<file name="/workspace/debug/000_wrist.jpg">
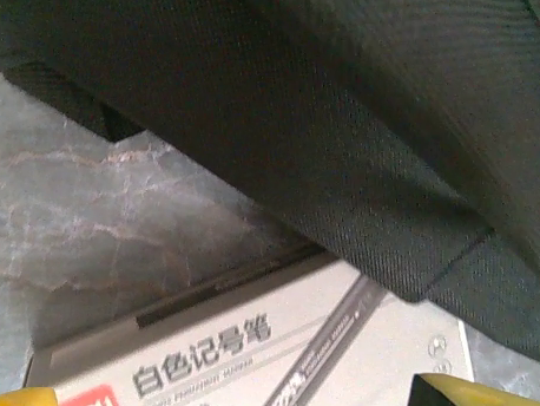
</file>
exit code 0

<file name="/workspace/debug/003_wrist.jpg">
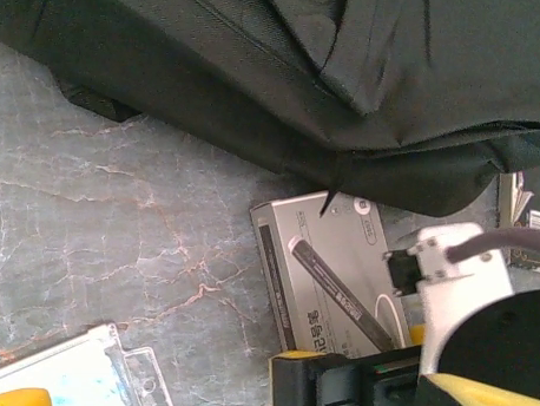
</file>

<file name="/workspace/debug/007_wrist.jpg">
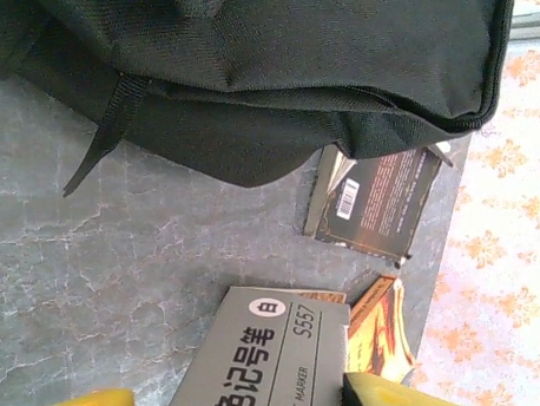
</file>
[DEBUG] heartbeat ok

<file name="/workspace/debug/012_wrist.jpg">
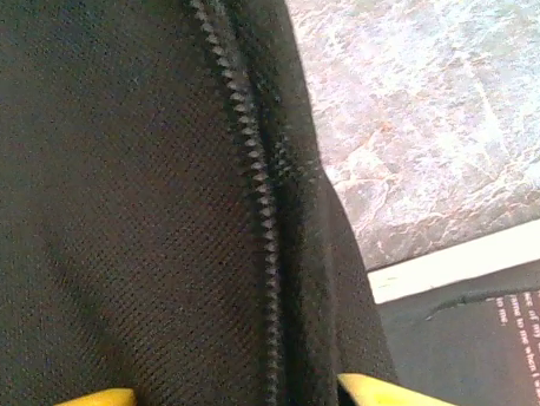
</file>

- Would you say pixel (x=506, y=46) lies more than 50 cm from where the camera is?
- no
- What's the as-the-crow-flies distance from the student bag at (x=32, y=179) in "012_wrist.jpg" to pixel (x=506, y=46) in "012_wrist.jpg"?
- approx 21.4 cm
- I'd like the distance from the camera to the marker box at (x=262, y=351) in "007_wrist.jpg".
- About 9.6 cm.
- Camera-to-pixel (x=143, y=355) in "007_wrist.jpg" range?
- The depth is 24.7 cm.
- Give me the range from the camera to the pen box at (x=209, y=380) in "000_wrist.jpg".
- The pen box at (x=209, y=380) in "000_wrist.jpg" sits about 13.6 cm away.
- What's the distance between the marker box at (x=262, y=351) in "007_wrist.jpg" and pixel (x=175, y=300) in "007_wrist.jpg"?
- My estimate is 17.6 cm.
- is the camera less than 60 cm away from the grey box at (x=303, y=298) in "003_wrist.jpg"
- yes
